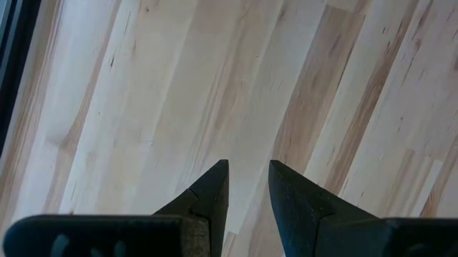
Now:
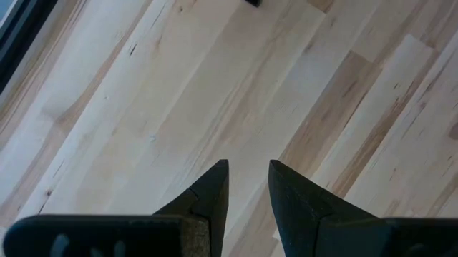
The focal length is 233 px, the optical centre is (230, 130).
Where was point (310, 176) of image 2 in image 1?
[314, 145]
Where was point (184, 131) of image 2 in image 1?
[179, 128]
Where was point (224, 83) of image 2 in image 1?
[206, 71]
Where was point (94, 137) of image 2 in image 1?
[98, 153]
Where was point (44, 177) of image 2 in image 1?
[63, 200]
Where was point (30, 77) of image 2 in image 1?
[28, 111]
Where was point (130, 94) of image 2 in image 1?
[120, 105]
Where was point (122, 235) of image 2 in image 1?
on the gripper
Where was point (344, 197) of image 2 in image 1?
[353, 160]
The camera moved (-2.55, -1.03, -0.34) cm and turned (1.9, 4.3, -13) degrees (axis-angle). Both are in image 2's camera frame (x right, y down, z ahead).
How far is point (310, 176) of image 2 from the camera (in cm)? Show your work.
Match in image 1: (314, 145)
Lens distortion: small
Without the rotation = (314, 145) rotated by (-1.9, -4.3, 13) degrees = (289, 169)
Shift in x = 289 - 310 = -21 px
Pixels from centre = 289 - 230 = 59 px
Depth = (focal length × move right - pixels from centre × move ahead) / shift = (233 × (-2.55) - 59 × (-0.34)) / (-21) = (-594.15 - (-20.06)) / (-21) = -574.09 / (-21) = 27.3 cm
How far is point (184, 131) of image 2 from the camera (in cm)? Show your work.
Match in image 1: (179, 128)
Lens distortion: small
Without the rotation = (179, 128) rotated by (-1.9, -4.3, 13) degrees = (161, 122)
Shift in x = 161 - 184 = -23 px
Pixels from centre = 161 - 230 = -69 px
Depth = (focal length × move right - pixels from centre × move ahead) / shift = (233 × (-2.55) - (-69) × (-0.34)) / (-23) = (-594.15 - 23.46) / (-23) = -617.61 / (-23) = 26.9 cm
